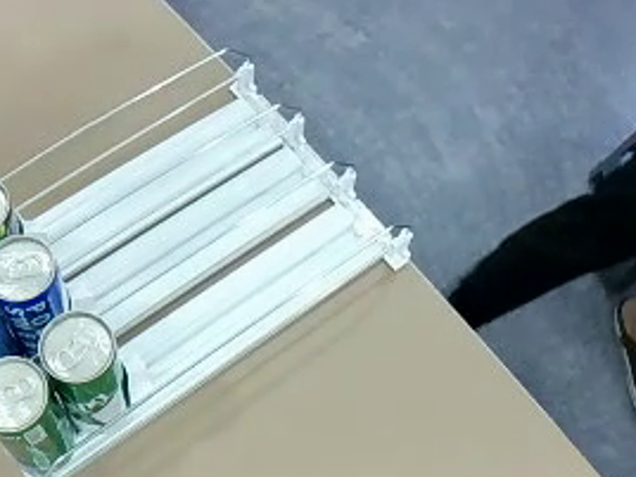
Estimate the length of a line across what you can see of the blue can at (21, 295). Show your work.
True span ≈ 4.6 cm
Edge pixels: (1, 308), (58, 274)
Span in pixels = √((58 − 1)² + (308 − 274)²) = 66 px
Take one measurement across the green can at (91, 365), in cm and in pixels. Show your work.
True span ≈ 4.7 cm
Edge pixels: (52, 381), (118, 355)
Span in pixels = √((118 − 52)² + (381 − 355)²) = 71 px
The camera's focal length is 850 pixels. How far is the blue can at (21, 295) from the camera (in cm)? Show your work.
Distance from the camera = focal length × true span / span in pixels = 850 × 4.6 / 66 = 59.2 cm
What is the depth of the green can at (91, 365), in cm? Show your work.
Distance from the camera = focal length × true span / span in pixels = 850 × 4.7 / 71 = 56.3 cm
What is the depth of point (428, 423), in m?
0.699
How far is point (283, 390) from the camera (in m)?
0.702
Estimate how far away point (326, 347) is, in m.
0.718
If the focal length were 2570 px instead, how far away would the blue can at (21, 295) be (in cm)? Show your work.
Distance from the camera = focal length × true span / span in pixels = 2570 × 4.6 / 66 = 179.1 cm
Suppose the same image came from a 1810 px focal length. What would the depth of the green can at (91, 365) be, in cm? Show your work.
Distance from the camera = focal length × true span / span in pixels = 1810 × 4.7 / 71 = 119.8 cm
